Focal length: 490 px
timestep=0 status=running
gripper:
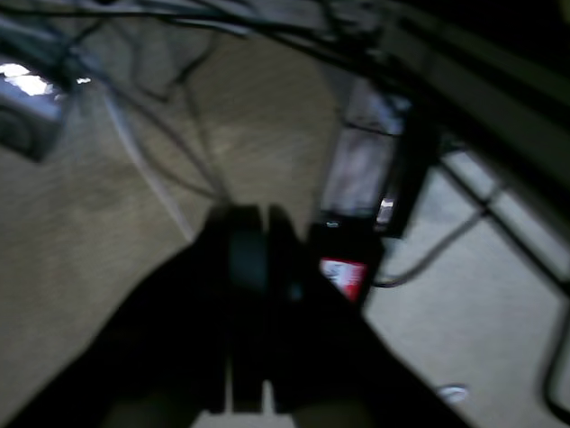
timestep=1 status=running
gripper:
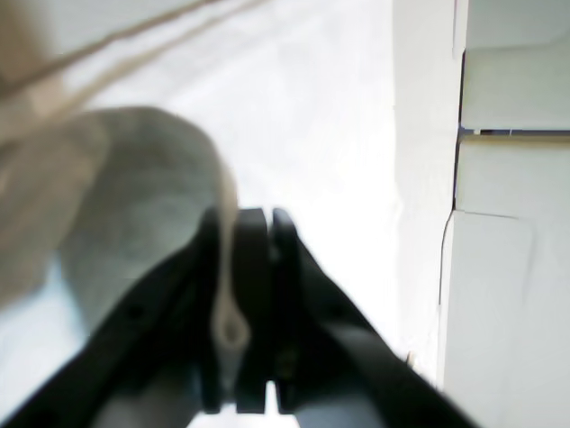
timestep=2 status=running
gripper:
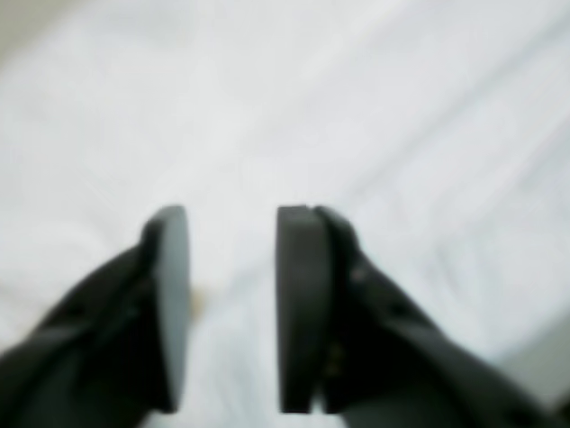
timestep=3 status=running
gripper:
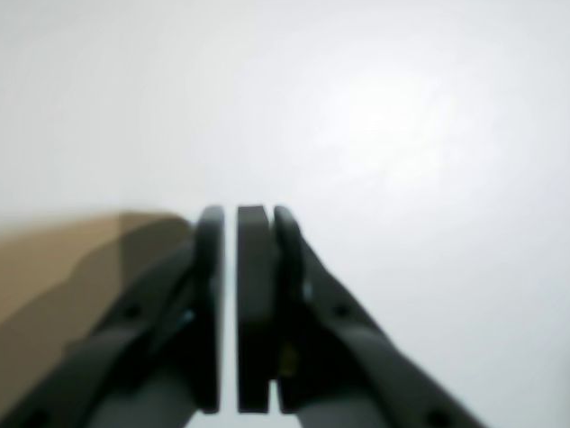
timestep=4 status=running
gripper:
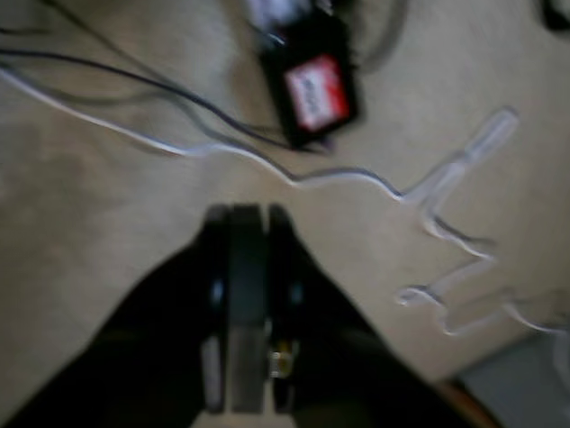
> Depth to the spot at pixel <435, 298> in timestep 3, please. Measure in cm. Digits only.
18
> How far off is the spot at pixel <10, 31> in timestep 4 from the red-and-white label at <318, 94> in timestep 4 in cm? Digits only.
34
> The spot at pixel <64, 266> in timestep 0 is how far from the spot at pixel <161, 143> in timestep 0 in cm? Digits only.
25
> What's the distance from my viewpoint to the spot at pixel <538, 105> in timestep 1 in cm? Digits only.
56
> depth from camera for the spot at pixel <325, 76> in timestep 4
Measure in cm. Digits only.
59
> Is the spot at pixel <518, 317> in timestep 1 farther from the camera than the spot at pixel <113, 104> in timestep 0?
Yes.
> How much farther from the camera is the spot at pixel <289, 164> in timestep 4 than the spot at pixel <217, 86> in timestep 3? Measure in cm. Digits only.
57
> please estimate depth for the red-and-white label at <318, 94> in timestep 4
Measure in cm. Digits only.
60
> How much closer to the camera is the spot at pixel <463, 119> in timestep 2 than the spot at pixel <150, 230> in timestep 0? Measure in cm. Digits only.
46
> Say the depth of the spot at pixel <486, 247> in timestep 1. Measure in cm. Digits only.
66
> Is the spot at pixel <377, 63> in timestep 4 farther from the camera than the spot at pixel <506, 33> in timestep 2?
Yes.
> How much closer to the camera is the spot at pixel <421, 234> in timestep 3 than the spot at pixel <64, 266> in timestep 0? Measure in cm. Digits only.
52
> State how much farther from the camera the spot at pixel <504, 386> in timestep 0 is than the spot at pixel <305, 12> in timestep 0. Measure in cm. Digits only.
41
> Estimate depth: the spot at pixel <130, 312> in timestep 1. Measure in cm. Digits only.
8
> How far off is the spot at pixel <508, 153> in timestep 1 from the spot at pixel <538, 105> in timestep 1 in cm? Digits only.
6
